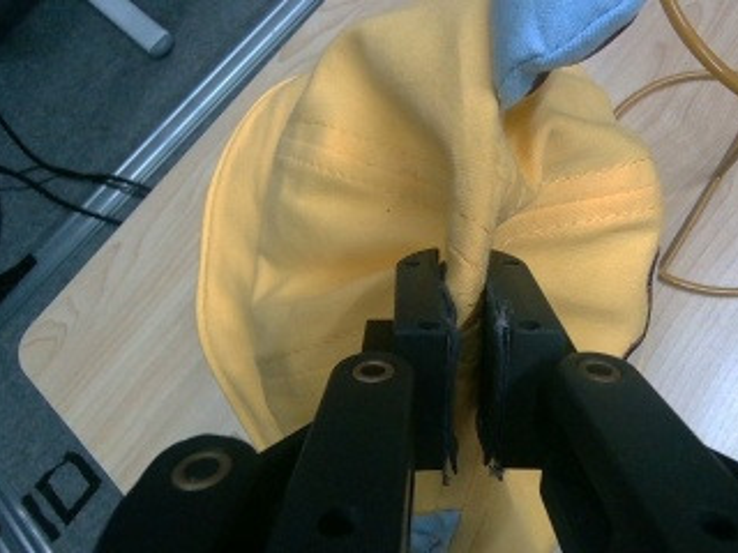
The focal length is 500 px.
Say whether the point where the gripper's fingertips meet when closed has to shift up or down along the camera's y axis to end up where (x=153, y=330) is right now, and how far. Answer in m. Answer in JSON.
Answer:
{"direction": "down", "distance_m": 0.033}

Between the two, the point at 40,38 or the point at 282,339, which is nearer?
the point at 282,339

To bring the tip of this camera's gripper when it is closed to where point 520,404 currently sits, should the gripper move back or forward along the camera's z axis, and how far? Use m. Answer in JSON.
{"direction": "back", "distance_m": 0.033}

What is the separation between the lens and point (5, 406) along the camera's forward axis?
1.138 m

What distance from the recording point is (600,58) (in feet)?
1.157

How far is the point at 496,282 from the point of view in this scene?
3.70 inches

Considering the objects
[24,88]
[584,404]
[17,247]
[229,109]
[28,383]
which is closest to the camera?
[584,404]

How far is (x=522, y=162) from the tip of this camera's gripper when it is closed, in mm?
51

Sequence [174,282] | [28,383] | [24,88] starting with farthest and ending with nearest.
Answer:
[24,88] → [28,383] → [174,282]

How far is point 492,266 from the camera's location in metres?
0.102

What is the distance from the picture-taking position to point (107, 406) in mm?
380

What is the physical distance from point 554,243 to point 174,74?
1.338 metres

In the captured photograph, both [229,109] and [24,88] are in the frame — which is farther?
[24,88]

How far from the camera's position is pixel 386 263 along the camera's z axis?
146mm

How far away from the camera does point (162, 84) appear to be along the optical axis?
1.270 m

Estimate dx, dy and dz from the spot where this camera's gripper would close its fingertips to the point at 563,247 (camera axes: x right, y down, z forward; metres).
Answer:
(0.036, -0.016, 0.026)

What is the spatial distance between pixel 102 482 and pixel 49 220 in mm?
624

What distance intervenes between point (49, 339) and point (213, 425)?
0.522 ft

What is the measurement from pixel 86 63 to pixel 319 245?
1.495 meters

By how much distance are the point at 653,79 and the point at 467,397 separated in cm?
34.4

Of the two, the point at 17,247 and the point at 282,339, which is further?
the point at 17,247

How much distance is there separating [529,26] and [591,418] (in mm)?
71

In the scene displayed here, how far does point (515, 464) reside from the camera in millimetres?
82

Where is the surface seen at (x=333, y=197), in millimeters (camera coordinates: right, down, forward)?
(-10, -23, 146)

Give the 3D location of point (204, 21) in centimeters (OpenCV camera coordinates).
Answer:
(-41.1, -64.0, 129.0)

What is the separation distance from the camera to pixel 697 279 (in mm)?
297

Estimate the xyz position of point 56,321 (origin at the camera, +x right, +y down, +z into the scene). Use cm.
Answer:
(-24.3, 3.5, 41.1)
